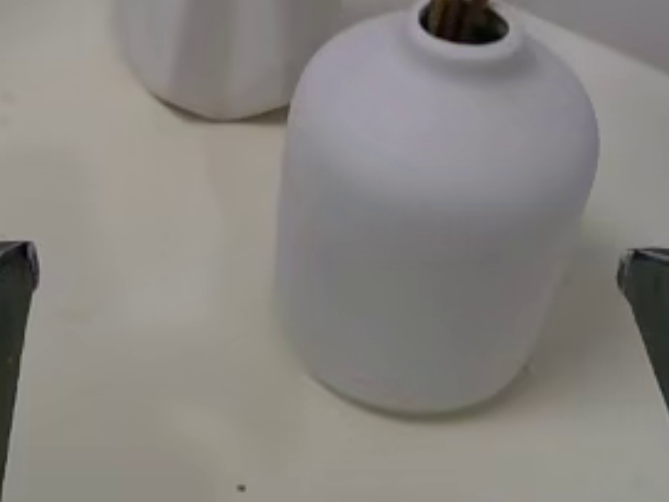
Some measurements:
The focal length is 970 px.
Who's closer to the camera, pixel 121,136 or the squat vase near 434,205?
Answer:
the squat vase near 434,205
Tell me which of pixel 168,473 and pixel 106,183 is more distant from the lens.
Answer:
pixel 106,183
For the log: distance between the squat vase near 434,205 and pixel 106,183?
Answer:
about 14 cm
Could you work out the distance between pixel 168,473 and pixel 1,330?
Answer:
about 16 cm
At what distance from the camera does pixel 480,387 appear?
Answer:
about 25 cm
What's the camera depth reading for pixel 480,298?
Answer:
about 22 cm
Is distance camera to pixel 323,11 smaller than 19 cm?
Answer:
nope
